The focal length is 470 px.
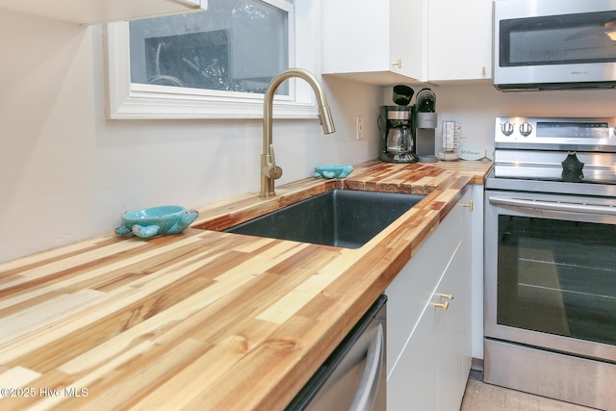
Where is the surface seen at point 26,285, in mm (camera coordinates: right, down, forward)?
(-426, 121, 708)

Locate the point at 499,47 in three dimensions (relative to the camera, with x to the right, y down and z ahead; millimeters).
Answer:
(847, -700, 2072)

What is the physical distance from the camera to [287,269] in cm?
78

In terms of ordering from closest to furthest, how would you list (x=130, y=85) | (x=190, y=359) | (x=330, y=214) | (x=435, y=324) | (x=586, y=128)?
(x=190, y=359) < (x=130, y=85) < (x=435, y=324) < (x=330, y=214) < (x=586, y=128)

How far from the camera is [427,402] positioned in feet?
4.02

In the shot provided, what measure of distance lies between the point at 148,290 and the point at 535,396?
190 cm

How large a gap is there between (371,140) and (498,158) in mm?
661

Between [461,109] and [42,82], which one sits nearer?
[42,82]

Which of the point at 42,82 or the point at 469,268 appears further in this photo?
the point at 469,268

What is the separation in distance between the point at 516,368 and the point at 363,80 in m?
1.47

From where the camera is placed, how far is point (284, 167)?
5.55ft

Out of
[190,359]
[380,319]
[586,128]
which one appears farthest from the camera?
[586,128]

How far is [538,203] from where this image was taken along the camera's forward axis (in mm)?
1828

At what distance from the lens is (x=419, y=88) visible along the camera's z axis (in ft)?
8.79

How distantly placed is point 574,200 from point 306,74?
3.84 feet

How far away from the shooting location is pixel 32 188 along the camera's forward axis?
2.77 ft

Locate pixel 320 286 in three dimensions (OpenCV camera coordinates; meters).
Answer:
(0.02, 0.12, 0.70)

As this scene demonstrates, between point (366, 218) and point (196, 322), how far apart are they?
1.23 metres

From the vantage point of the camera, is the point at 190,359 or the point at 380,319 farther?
the point at 380,319

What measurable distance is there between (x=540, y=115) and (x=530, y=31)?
0.56m

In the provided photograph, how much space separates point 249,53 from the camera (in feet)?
5.38

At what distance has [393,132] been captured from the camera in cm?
242

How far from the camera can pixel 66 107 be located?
90cm
